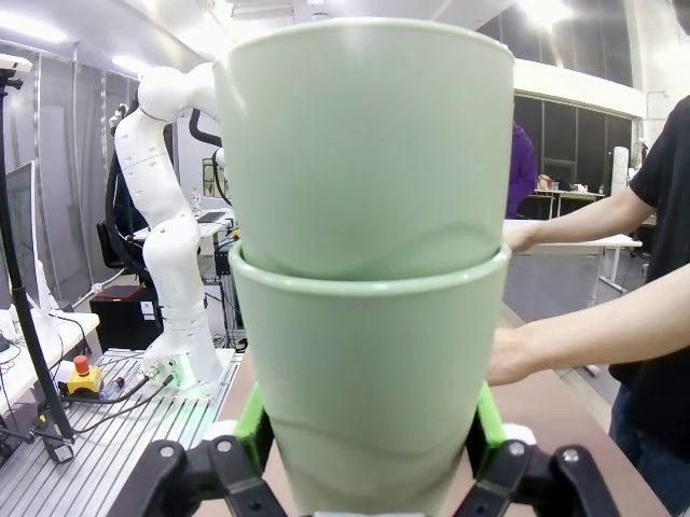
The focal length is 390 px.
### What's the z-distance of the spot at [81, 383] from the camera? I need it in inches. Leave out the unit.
29.5

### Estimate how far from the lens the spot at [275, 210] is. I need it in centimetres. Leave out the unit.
7.0

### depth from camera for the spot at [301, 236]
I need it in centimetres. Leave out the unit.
7.0

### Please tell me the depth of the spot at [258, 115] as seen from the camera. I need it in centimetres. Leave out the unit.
6.3

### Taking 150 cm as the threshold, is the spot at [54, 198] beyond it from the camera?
Yes

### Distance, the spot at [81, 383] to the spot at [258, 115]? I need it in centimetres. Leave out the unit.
97.2

